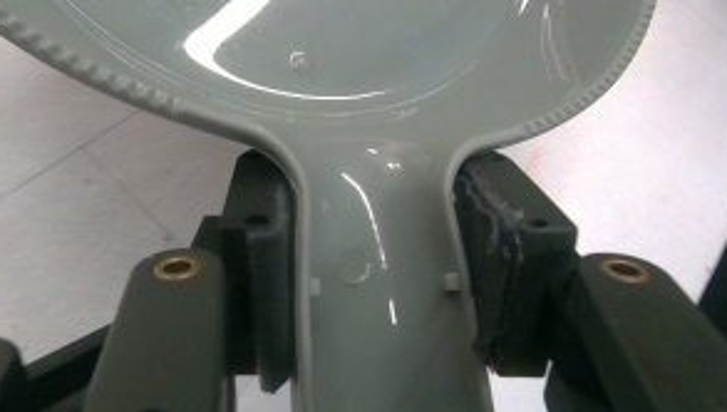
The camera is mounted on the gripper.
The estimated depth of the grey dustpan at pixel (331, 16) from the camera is 13.5 cm.
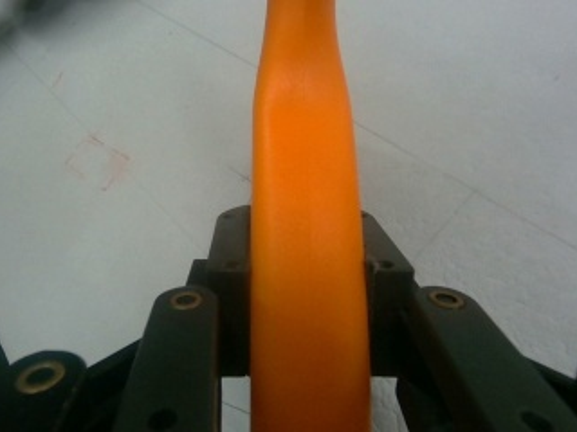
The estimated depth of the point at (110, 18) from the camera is 28.0 cm.
